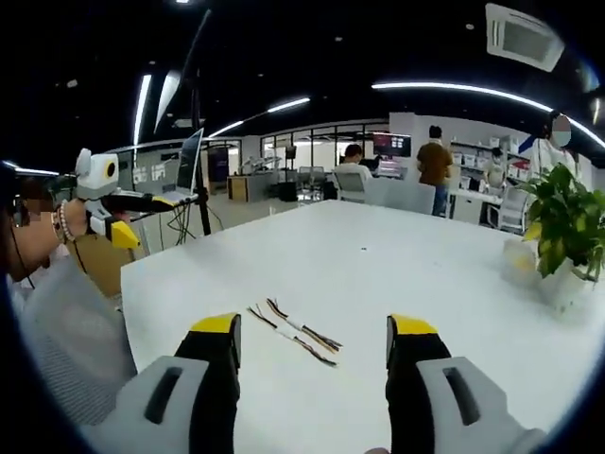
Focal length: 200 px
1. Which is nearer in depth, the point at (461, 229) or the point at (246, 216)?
The point at (461, 229).
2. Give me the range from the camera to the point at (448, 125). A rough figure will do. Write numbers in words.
Three hundred eighty-three centimetres.
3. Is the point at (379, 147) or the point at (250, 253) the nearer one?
The point at (250, 253).
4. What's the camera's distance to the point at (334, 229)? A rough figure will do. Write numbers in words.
Seventy-three centimetres.
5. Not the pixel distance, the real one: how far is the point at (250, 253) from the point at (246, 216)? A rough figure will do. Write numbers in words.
Three hundred thirty-nine centimetres.
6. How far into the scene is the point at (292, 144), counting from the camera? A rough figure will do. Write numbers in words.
Five hundred eighty-one centimetres.
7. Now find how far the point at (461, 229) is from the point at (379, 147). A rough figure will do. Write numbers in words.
Two hundred eighty-seven centimetres.
